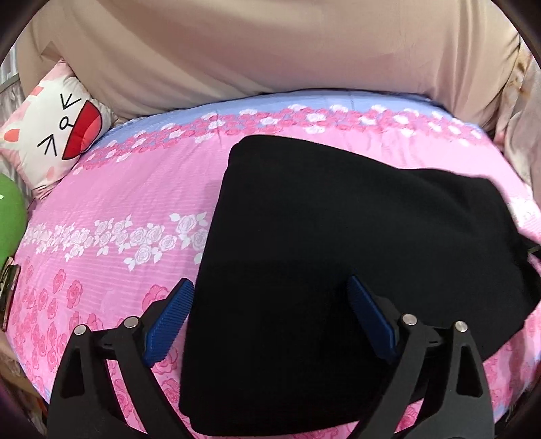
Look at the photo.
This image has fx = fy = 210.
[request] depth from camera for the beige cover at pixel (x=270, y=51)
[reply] 31cm.
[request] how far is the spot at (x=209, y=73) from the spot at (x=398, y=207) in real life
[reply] 46cm.
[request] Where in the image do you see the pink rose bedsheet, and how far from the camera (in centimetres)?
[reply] (x=111, y=210), 24cm
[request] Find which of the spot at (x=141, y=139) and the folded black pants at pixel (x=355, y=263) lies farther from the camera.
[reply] The spot at (x=141, y=139).
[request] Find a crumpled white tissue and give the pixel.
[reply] I can't see the crumpled white tissue here.
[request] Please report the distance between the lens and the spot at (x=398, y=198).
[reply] 14cm.
